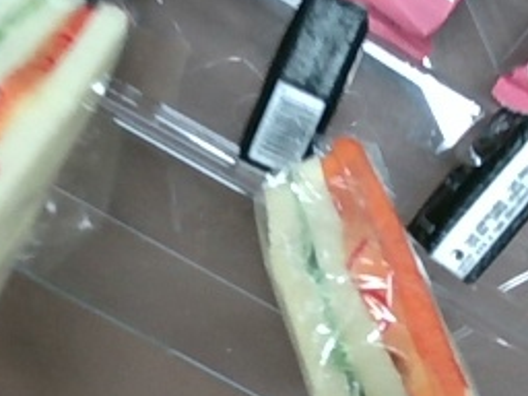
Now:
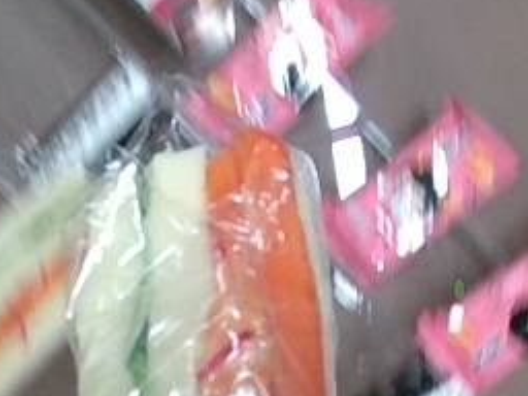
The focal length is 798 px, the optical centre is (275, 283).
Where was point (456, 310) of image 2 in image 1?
out of view
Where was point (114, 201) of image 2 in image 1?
moved
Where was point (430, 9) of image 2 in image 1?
out of view
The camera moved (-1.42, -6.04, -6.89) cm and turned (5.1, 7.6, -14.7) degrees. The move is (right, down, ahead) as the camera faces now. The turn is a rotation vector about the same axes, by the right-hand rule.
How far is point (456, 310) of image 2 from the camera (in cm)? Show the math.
Match in image 1: out of view, so can't triangulate
Depth ~ 47.6 cm
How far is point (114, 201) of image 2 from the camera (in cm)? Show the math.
Match in image 1: it moved, so can't triangulate
Depth ~ 14.7 cm
